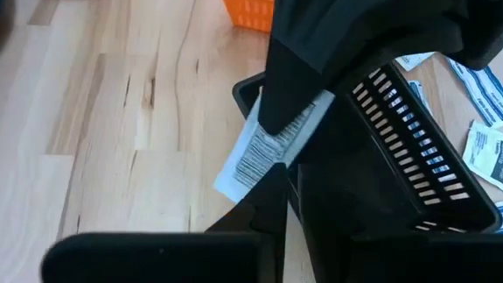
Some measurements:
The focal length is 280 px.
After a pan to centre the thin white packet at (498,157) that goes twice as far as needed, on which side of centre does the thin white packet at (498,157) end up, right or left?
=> left
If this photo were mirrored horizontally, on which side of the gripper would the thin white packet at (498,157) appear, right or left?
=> left
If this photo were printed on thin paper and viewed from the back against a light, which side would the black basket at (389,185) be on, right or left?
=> left
